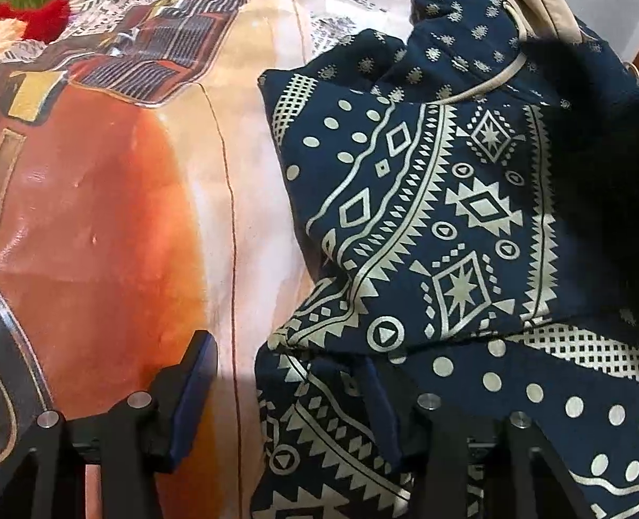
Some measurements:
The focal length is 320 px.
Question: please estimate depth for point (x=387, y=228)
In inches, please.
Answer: approx. 5.4in

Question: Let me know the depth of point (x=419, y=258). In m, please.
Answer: approx. 0.126m

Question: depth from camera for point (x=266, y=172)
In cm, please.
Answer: approx. 15.1cm

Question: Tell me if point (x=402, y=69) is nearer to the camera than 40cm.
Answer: yes

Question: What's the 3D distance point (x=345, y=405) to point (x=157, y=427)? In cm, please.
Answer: approx. 6.6cm

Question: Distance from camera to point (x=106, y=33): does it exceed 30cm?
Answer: no

